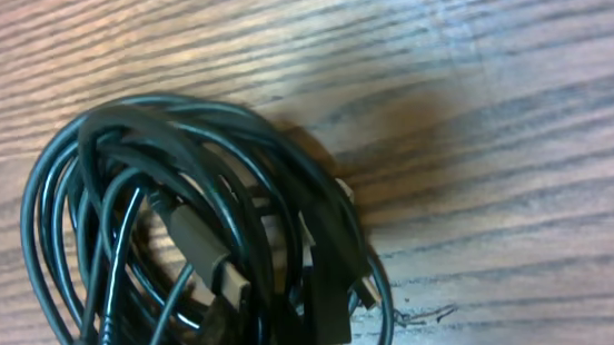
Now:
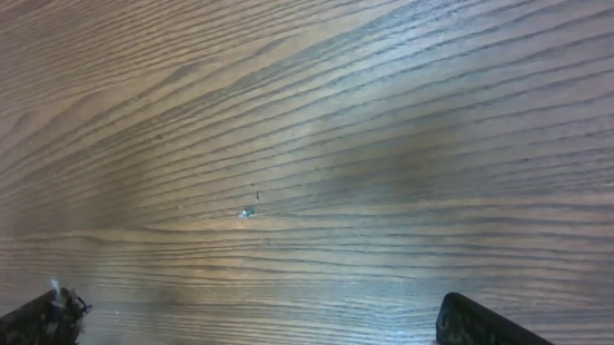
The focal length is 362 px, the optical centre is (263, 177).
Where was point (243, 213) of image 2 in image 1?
out of view
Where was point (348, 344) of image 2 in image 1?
out of view
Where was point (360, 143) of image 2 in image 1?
[582, 339]
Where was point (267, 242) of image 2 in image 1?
out of view
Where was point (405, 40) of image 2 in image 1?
out of view
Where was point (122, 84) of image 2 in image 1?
[38, 154]
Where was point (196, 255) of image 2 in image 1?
out of view
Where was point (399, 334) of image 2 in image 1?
out of view
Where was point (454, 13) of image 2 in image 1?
out of view
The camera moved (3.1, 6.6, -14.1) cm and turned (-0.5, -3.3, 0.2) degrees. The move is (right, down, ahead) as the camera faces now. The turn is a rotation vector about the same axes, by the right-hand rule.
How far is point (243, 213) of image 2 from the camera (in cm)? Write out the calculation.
Match in image 1: out of view, so can't triangulate
Depth by eye ≈ 27.7 cm
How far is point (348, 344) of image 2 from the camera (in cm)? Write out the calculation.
Match in image 1: out of view, so can't triangulate
Depth by eye ≈ 26.6 cm
